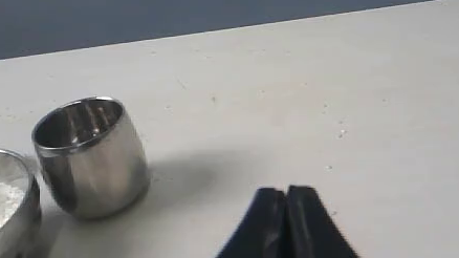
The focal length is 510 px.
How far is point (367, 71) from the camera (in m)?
0.545
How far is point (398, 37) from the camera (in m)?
0.605
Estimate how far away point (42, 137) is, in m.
0.385
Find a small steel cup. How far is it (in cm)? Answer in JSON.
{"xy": [92, 157], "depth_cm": 36.8}
